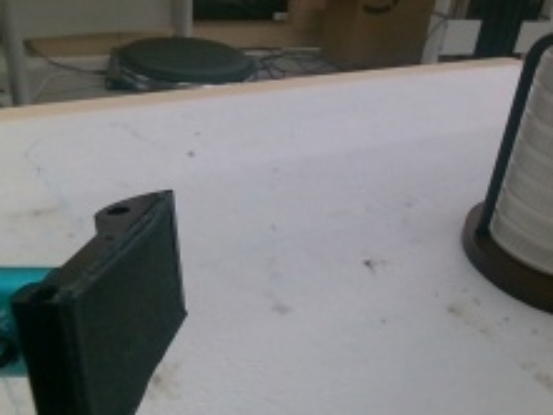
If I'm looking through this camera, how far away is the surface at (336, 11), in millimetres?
2726
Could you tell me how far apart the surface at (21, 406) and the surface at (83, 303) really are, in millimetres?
155
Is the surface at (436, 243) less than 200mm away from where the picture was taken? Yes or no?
no
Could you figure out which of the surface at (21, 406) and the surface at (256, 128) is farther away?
surface at (256, 128)
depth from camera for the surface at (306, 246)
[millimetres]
295
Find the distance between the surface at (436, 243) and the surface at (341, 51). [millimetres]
2584
